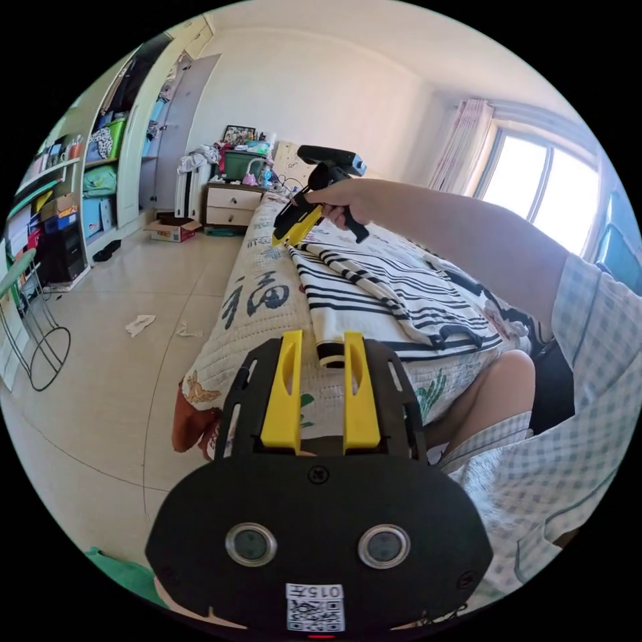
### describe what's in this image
A fisheye view of a bedroom where a person in checked clothing holds a black and yellow gripper over a bed with a black and white striped cloth on it, with another such gripper in the foreground.

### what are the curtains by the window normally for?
They're for blocking light and giving privacy.

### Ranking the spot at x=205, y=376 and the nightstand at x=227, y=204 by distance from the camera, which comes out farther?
The nightstand at x=227, y=204

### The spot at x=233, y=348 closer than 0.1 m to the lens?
No

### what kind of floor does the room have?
It's a pale, shiny tiled floor.

